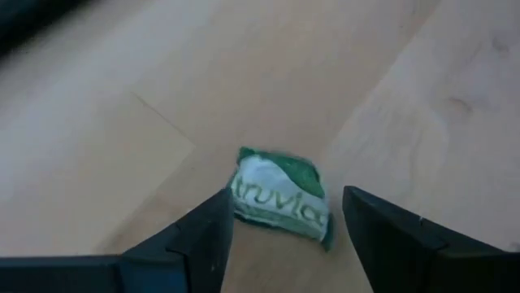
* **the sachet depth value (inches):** 3.9
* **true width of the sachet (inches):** 1.6
